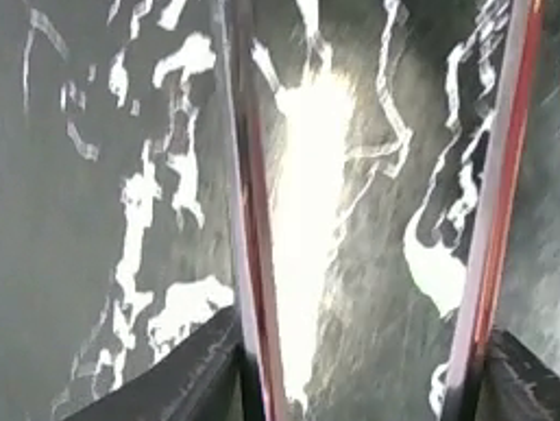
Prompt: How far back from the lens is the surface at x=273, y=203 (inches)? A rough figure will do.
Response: About 11 in

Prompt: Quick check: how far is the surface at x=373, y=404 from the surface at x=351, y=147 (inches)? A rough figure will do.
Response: About 3 in

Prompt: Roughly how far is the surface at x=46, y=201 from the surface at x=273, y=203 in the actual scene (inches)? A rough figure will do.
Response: About 3 in

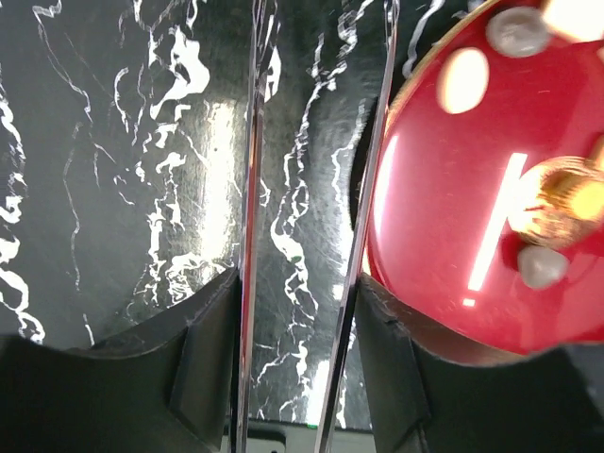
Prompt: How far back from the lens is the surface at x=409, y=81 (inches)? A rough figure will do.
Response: About 9 in

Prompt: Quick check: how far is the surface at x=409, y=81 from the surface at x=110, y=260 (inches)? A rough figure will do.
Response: About 10 in

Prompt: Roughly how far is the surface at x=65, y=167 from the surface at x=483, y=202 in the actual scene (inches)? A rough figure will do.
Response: About 12 in

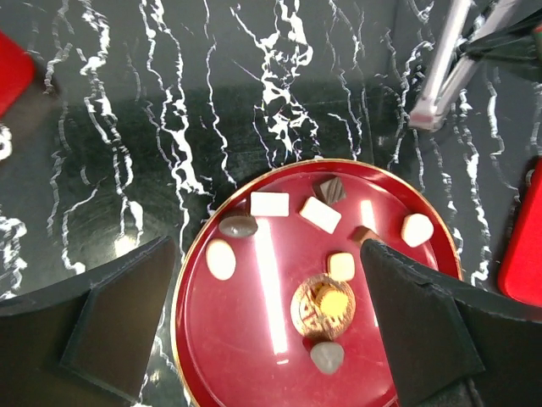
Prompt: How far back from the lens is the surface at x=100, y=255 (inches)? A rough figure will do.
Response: About 12 in

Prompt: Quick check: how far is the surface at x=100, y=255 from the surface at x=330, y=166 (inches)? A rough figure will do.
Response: About 9 in

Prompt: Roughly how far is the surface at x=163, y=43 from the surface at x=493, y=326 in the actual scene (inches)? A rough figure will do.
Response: About 13 in

